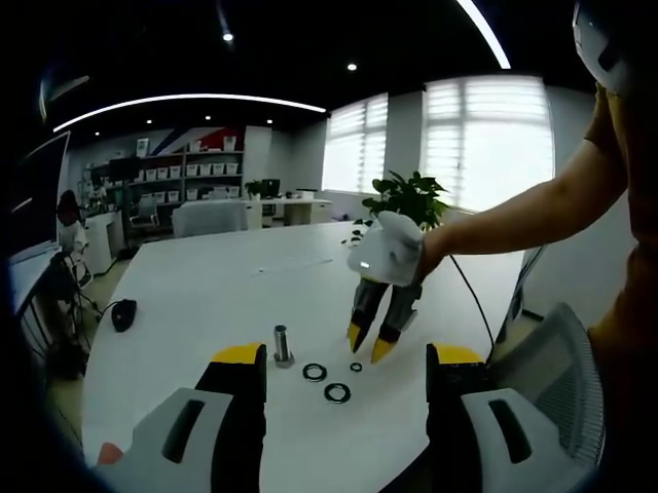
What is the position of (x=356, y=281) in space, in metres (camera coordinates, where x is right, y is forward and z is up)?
(0.050, 0.611, -0.085)

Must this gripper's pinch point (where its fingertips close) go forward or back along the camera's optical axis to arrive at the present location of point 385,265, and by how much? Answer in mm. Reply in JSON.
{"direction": "forward", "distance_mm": 99}

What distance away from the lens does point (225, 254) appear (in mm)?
746

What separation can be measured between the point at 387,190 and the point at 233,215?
83.7cm

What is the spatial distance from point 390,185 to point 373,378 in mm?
907

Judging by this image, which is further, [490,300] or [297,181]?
[297,181]

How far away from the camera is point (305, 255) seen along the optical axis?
2.648ft

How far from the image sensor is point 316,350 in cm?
33.1

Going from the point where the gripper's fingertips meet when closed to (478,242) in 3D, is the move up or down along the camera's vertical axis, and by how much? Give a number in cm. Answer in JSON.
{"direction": "up", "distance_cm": 7.1}

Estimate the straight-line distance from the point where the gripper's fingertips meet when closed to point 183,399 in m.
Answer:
0.089

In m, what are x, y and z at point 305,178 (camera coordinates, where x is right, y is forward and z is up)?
(-0.782, 4.950, 1.759)

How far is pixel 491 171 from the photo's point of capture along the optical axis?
1.873 metres

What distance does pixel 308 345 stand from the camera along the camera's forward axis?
0.342 meters

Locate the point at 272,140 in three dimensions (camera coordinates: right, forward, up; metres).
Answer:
(-1.690, 4.899, 2.876)

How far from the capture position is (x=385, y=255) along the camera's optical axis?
0.215 m

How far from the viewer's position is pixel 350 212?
12.557ft

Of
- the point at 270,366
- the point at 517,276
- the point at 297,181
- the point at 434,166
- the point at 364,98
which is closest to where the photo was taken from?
the point at 270,366

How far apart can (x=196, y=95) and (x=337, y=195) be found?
3514mm

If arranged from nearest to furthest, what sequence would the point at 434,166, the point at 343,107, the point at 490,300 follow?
the point at 490,300 < the point at 434,166 < the point at 343,107

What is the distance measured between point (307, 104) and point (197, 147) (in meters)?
2.607

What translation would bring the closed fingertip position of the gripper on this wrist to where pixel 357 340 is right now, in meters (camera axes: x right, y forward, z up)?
(0.023, 0.180, -0.069)

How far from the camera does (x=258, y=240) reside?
95.4cm

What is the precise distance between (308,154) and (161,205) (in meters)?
3.525

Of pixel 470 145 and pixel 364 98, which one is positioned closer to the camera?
pixel 470 145

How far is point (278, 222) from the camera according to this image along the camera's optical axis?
4.108 meters

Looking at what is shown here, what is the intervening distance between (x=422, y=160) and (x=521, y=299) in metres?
2.188

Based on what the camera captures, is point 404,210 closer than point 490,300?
No
